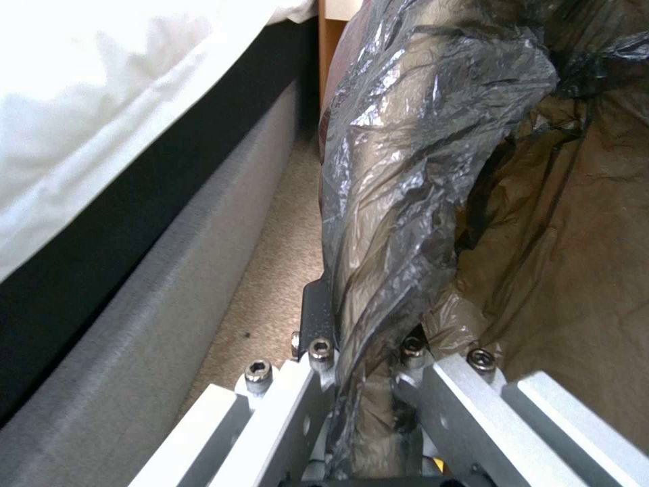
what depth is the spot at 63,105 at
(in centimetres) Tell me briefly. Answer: That's 22.9 cm.
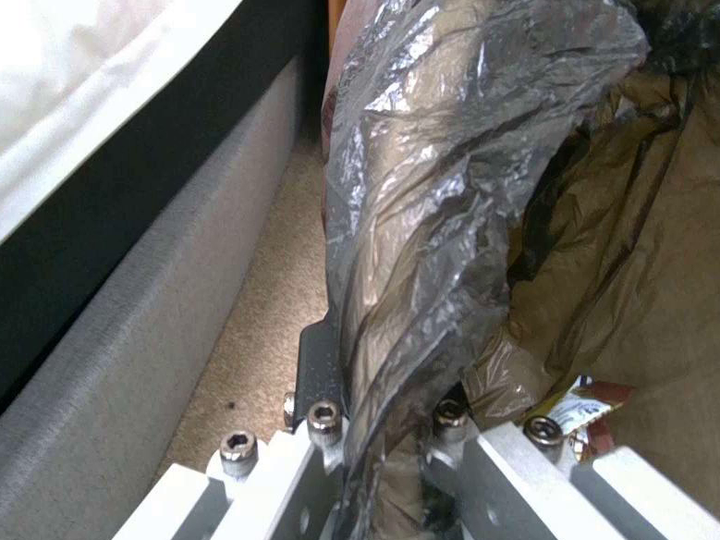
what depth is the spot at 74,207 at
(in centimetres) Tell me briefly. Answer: That's 33.8 cm.
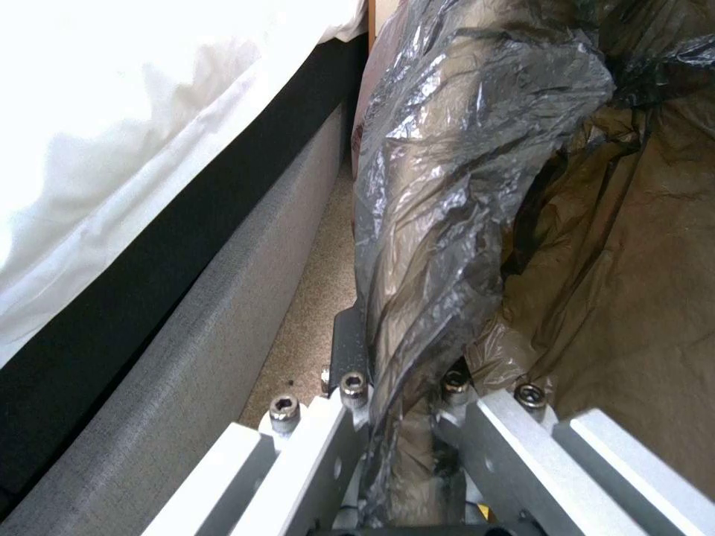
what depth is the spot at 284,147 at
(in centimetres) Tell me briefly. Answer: That's 53.7 cm.
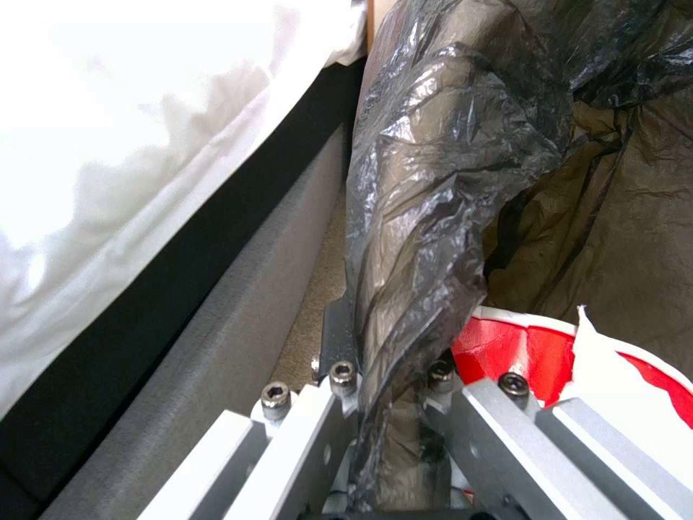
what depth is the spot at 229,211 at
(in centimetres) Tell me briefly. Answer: That's 42.4 cm.
